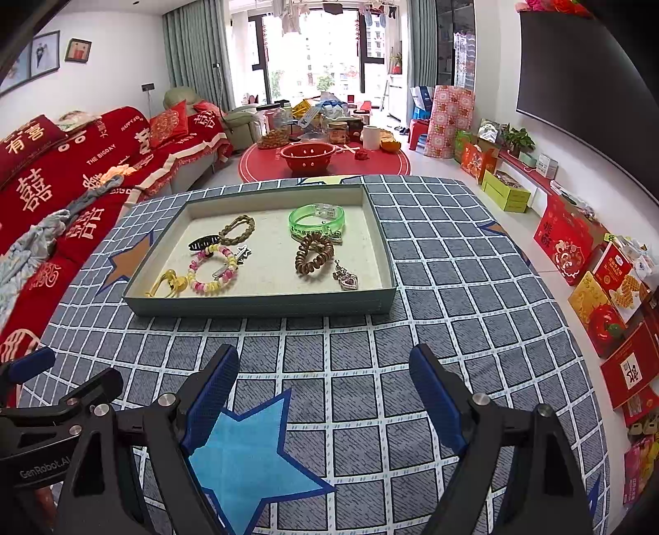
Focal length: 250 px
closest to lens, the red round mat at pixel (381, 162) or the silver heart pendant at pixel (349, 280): silver heart pendant
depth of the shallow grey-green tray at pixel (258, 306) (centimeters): 22.3
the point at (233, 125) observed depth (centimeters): 195.1
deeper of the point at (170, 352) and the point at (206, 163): point at (206, 163)
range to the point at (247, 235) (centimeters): 32.2
